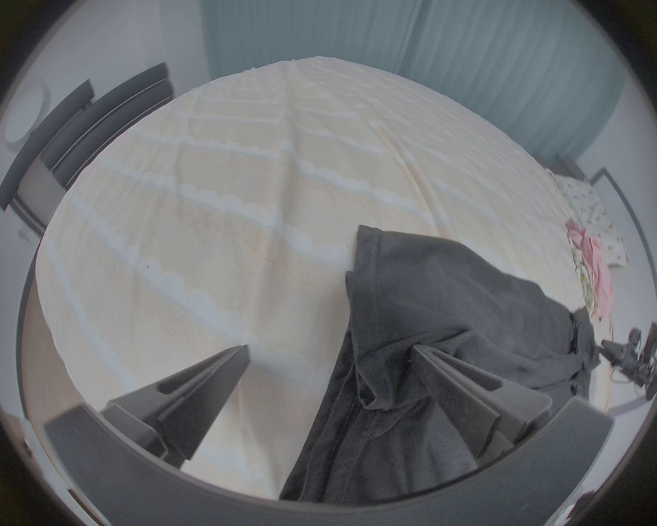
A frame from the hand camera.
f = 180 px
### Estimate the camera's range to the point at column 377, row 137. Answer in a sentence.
The camera sees the point at column 377, row 137 at a depth of 20.2 cm.

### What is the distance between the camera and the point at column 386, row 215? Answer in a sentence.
The depth of the point at column 386, row 215 is 14.6 cm.

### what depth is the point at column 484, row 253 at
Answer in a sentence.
The point at column 484, row 253 appears at a camera distance of 14.9 cm.

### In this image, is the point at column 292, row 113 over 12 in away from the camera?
Nope.

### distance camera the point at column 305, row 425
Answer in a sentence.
The distance between the lens and the point at column 305, row 425 is 7.7 cm.

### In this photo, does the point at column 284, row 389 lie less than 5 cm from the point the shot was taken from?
Nope.

